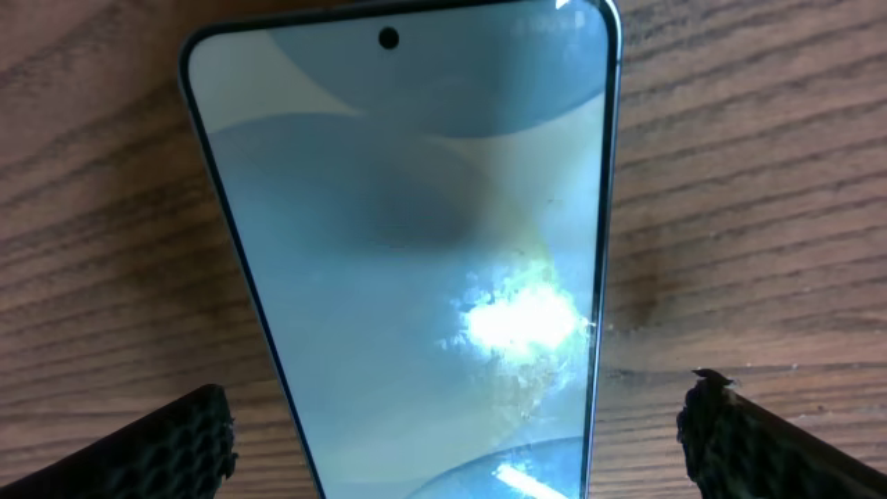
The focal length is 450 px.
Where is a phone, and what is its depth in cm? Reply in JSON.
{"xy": [405, 122], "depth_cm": 8.0}
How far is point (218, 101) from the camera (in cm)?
8.0
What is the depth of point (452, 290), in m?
0.096
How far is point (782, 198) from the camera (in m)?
0.094
